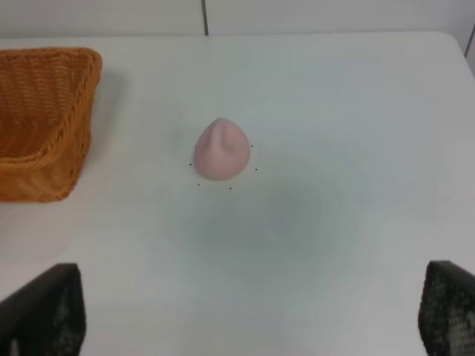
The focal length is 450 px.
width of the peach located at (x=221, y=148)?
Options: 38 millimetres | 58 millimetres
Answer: 58 millimetres
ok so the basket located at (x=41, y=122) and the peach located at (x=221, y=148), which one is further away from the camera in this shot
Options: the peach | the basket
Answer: the basket
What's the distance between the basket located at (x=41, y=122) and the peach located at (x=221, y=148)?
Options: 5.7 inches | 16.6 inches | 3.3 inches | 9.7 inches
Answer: 9.7 inches
